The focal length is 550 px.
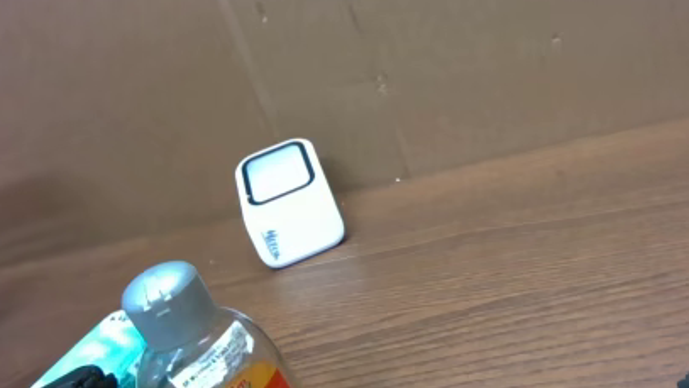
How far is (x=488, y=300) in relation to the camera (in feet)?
1.300

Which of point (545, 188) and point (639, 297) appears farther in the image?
point (545, 188)

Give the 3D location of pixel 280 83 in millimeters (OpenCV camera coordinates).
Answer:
(-72, -127, 647)

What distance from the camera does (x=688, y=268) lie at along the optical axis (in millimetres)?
343

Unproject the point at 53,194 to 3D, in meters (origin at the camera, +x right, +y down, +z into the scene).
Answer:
(-0.410, 0.000, 0.831)

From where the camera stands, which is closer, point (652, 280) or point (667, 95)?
point (652, 280)

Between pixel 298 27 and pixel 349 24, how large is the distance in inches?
2.28

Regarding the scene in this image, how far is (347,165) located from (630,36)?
34.2cm

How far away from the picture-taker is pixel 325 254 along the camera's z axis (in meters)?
0.557

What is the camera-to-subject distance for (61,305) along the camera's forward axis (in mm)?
688

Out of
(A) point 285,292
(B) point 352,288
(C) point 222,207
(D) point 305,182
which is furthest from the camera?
(C) point 222,207

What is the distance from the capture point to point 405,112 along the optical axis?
0.620m

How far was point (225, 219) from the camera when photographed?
753 mm

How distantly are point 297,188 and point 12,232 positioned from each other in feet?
1.861

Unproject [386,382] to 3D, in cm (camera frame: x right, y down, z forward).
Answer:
(2.9, 12.5, 36.4)

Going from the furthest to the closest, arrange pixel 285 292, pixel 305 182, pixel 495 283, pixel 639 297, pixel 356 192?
pixel 356 192
pixel 305 182
pixel 285 292
pixel 495 283
pixel 639 297

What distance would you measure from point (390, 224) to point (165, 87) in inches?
13.18

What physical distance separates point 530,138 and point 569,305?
27.6cm

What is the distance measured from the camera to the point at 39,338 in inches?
24.89

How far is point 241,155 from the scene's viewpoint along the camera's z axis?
2.328 feet

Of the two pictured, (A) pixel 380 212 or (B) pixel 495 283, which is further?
(A) pixel 380 212

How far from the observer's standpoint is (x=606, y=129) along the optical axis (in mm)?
563

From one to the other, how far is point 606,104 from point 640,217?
18.4cm
